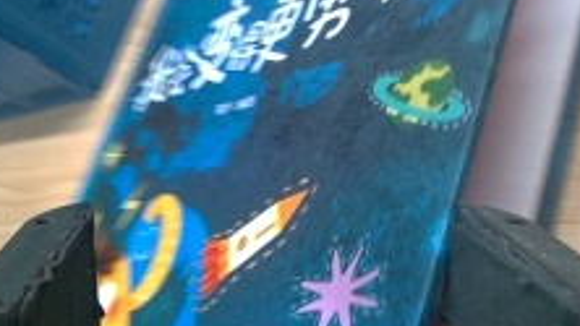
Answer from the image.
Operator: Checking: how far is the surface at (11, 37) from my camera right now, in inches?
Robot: 11.8 in
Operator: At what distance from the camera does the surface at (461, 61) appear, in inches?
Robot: 5.2 in
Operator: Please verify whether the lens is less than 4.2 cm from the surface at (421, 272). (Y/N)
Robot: N
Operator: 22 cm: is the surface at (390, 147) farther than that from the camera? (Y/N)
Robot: N
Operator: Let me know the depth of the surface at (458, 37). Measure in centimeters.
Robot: 14.0 cm
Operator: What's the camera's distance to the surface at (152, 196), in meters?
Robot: 0.213 m
